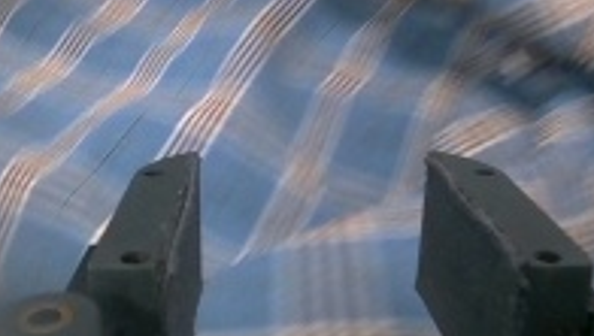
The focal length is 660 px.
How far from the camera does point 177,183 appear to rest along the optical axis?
0.314 ft

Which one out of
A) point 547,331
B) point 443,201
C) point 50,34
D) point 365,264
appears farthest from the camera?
point 50,34

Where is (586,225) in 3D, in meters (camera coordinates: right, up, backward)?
(0.078, -0.016, -0.183)

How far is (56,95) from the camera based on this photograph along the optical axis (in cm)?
21.4

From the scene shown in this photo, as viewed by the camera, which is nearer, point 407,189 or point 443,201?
point 443,201

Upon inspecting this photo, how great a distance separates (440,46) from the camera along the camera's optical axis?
0.687 ft

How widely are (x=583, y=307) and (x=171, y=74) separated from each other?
16.3 centimetres

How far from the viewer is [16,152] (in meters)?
0.195

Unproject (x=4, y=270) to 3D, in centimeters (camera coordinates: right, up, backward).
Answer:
(-8.0, -2.8, -17.4)

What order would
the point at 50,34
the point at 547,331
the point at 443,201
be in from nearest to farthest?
the point at 547,331
the point at 443,201
the point at 50,34

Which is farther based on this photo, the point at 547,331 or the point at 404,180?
the point at 404,180

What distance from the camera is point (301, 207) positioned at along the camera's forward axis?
187mm

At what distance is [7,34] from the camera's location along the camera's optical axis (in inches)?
9.24

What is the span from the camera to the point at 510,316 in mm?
79

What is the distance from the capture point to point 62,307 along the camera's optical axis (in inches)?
2.77

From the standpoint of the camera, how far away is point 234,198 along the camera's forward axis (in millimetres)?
186

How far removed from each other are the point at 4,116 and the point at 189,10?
0.242 feet

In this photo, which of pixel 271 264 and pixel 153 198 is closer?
pixel 153 198

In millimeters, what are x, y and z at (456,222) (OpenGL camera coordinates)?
(22, -8, -95)

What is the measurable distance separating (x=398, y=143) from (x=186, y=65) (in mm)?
74

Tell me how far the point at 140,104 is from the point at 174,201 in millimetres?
124

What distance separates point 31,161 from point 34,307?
13.2cm

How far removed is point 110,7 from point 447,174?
176mm
